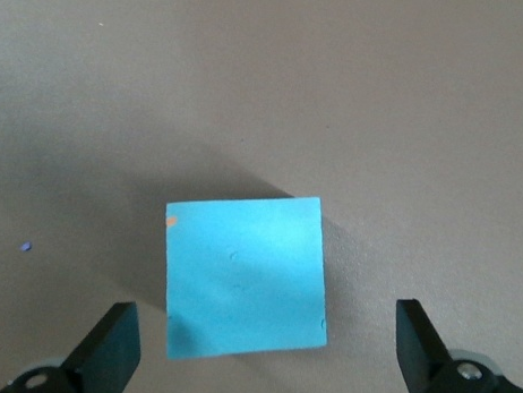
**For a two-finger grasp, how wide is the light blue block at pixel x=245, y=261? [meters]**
0.060m

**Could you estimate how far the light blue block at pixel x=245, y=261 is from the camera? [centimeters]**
17.2cm

